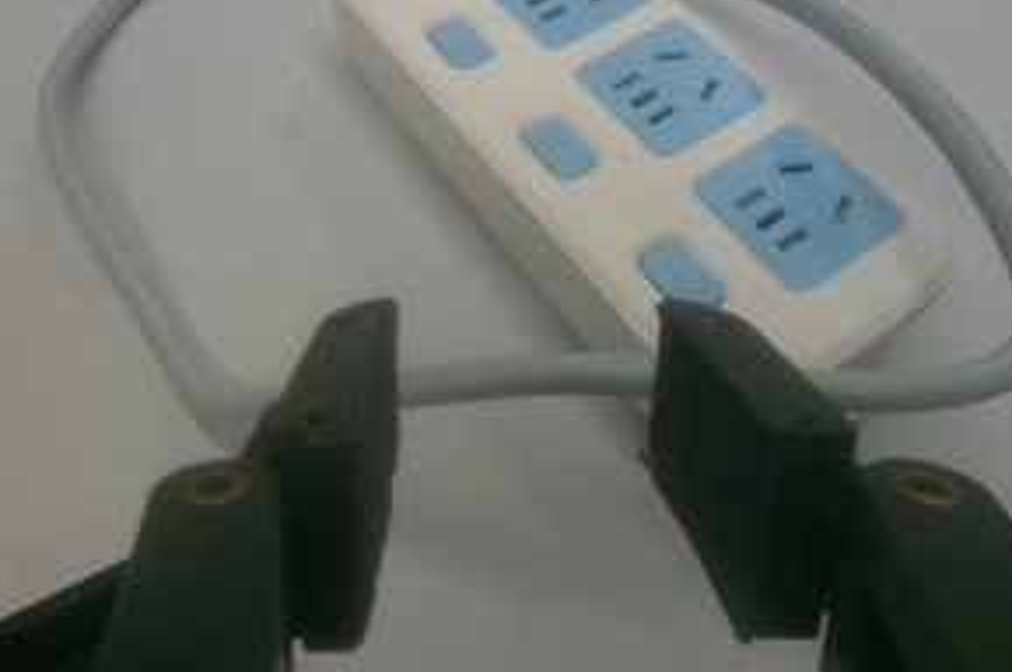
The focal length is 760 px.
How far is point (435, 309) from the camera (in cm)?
19.0
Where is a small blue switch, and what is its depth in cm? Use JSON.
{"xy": [562, 152], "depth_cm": 17.4}
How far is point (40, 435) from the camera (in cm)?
17.8
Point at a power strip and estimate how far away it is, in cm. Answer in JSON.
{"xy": [649, 176], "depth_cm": 17.0}
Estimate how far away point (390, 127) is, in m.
0.217
